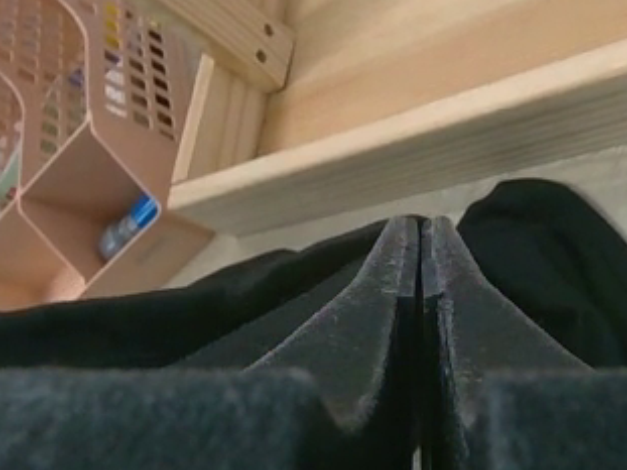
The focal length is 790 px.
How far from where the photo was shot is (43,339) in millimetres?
223

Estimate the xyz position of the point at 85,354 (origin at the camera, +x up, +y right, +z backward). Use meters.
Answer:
(-0.030, -0.058, -0.220)

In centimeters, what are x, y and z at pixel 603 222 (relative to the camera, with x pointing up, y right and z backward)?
(0.5, 12.1, -32.0)

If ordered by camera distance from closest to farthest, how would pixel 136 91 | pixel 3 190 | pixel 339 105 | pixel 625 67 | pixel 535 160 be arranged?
pixel 625 67 → pixel 535 160 → pixel 339 105 → pixel 136 91 → pixel 3 190

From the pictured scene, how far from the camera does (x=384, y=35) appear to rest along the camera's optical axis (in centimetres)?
46.7

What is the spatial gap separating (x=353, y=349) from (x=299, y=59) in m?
0.46

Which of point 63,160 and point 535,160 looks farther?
point 63,160

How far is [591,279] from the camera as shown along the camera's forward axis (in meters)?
0.30

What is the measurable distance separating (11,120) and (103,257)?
0.23 meters

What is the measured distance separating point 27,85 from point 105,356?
0.47 m

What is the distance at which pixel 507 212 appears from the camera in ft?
1.13

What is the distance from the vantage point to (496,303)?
10.0cm

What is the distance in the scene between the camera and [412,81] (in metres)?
0.44

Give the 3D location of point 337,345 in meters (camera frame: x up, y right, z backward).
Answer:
(-0.012, 0.003, -0.089)

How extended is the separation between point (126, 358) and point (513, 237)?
177 mm

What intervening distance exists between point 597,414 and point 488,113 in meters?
0.30

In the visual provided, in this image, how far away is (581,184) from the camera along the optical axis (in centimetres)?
33.8

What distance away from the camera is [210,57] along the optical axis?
502mm

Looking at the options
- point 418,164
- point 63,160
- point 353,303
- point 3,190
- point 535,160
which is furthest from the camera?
point 3,190

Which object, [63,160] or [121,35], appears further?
[121,35]

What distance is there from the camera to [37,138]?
60.5cm

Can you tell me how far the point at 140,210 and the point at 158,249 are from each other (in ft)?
0.13
